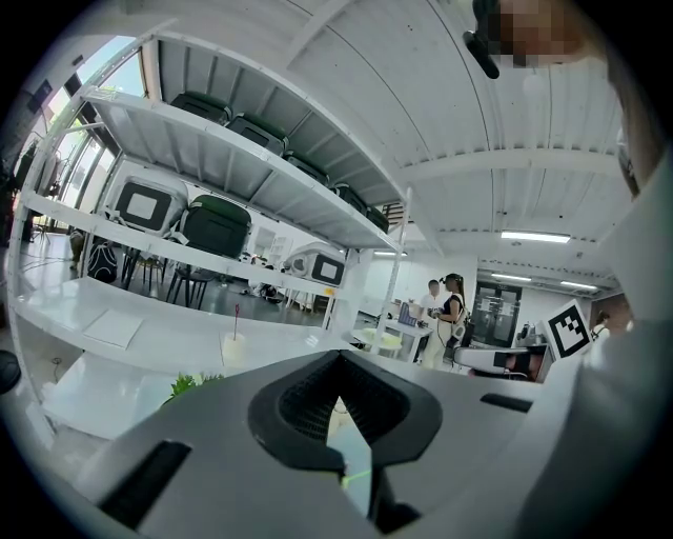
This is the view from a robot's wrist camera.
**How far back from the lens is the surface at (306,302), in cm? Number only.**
340.4

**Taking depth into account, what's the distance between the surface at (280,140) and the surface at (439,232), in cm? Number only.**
370.9

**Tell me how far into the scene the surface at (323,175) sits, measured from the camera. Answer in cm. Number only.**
80.2

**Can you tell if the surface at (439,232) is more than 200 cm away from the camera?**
yes

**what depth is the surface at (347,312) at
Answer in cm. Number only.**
154.3

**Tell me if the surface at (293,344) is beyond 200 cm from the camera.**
no

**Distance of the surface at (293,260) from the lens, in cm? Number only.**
96.2

